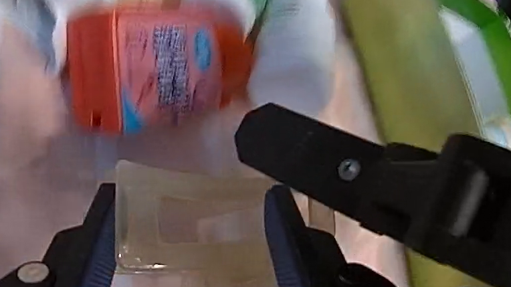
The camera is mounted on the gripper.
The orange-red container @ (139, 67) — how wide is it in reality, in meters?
0.045m
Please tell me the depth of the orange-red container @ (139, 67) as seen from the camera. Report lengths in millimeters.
149mm
